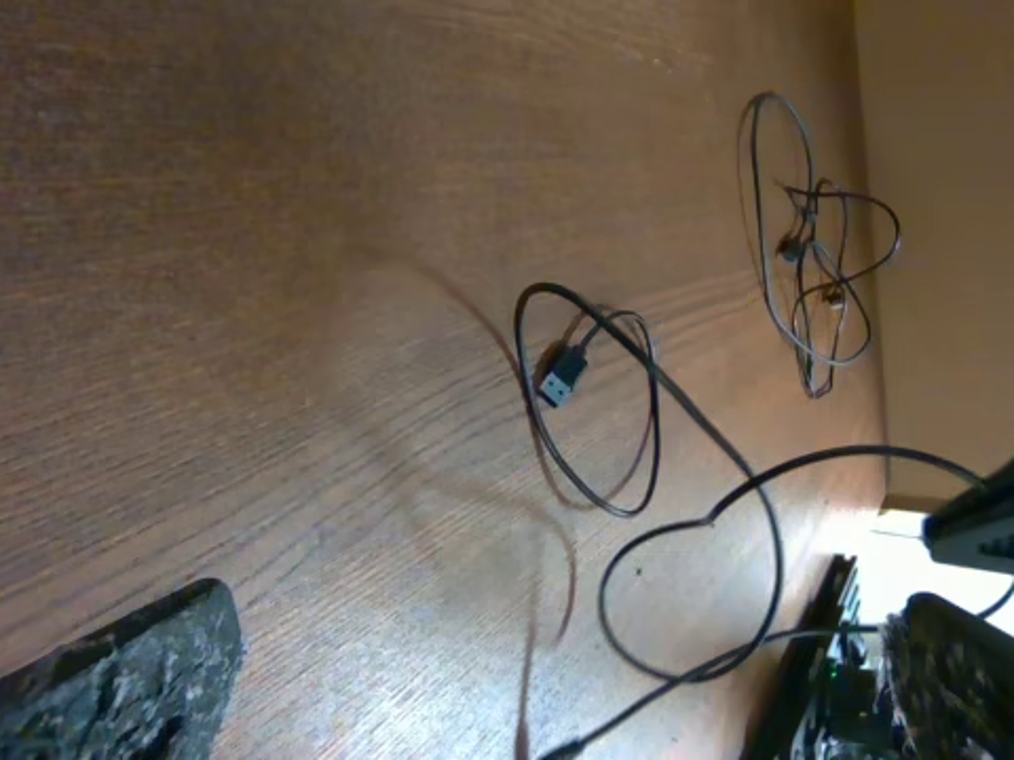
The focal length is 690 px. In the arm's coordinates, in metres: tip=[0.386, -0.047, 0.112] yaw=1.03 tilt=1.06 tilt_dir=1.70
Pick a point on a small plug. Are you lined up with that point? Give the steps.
Small plug: pixel (567, 366)
Spot straight below the gripper: (155, 545)
Offset right in the picture ≈ 0.172 m
Offset up in the picture ≈ 0.066 m
Picture right, in the arm's axes = (cos(yaw), sin(yaw)) = (cos(1.03), sin(1.03)) = (0.515, 0.857)
Picture up, in the arm's axes = (-sin(yaw), cos(yaw)) = (-0.857, 0.515)
Move = offset right × picture right + offset up × picture up = 0.172 × (0.515, 0.857) + 0.066 × (-0.857, 0.515) = (0.032, 0.181) m
New position = tip + move = (0.386, -0.047) + (0.032, 0.181) = (0.418, 0.134) m
Length of the move = √(0.032² + 0.181²) = 0.184 m
Lined up (within 0.02 m)? 0.184 ≥ 0.02, so no
